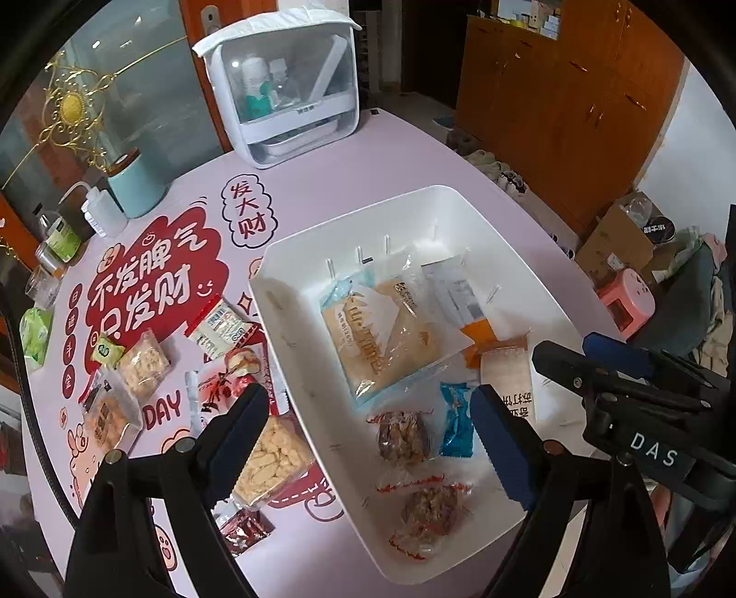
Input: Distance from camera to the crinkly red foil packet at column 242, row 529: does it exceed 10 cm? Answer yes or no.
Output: Yes
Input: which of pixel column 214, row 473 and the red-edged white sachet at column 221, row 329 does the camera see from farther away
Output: red-edged white sachet at column 221, row 329
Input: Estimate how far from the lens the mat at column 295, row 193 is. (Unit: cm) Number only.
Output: 43.1
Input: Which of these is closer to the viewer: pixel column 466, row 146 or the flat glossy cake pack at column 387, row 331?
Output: flat glossy cake pack at column 387, row 331
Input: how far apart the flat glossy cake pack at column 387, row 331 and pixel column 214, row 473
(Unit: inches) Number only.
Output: 8.7
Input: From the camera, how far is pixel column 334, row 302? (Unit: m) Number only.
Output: 0.292
